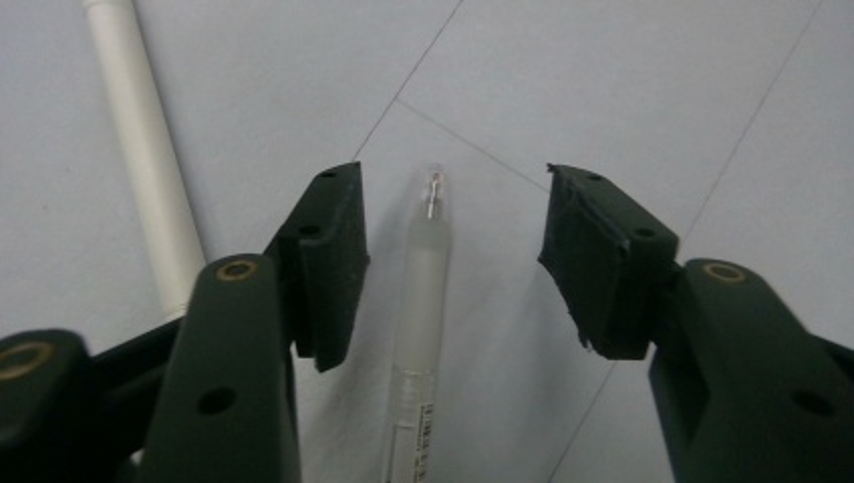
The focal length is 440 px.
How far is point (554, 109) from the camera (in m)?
0.128
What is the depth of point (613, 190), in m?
0.091
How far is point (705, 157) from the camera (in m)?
0.125
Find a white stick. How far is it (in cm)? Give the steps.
Position in the image: (141, 151)
Edges: (125, 159), (171, 147)
Size in the image = sqrt((171 - 125)^2 + (159 - 147)^2) = 48 px
Real size: about 1.2 cm
Distance = focal length * real size / size in the image = 440 * 1.2 / 48 = 11.0 cm
